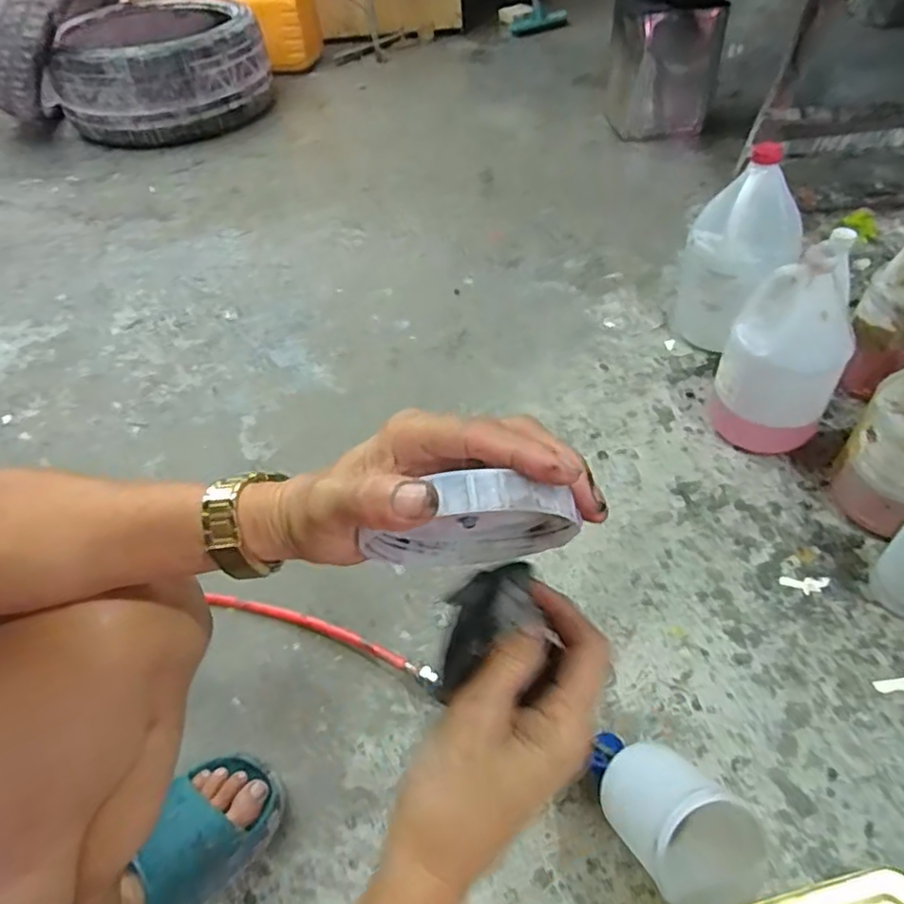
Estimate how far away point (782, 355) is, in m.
0.82
